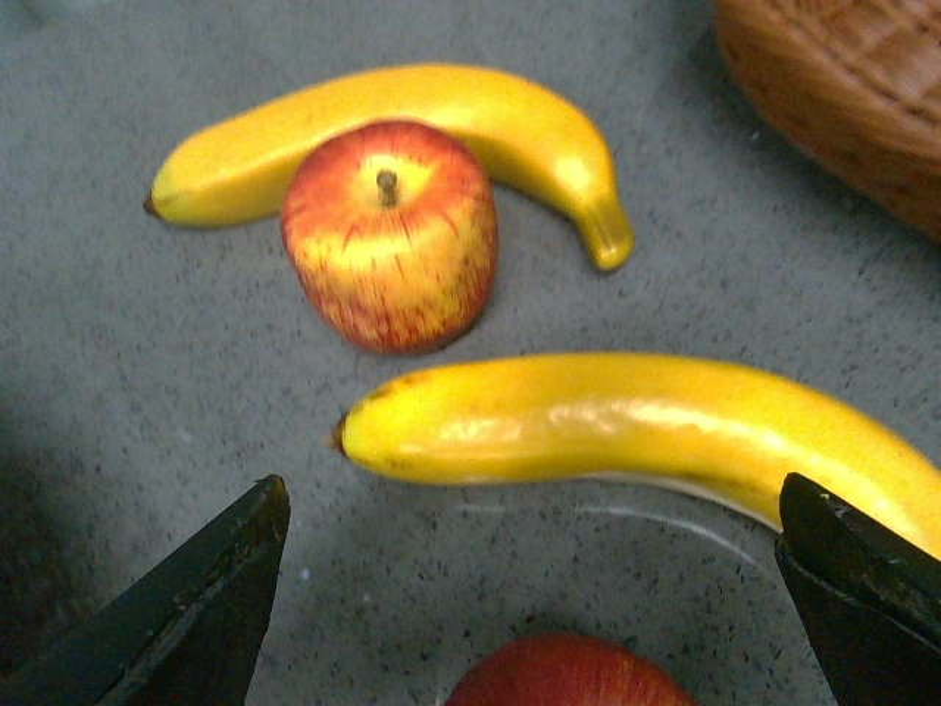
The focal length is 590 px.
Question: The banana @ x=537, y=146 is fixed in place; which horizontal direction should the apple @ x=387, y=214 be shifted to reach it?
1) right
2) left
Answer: 1)

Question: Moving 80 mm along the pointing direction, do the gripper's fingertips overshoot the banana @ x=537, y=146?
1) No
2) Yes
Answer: 1)

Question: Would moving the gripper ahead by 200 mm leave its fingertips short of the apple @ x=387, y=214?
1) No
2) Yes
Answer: 1)

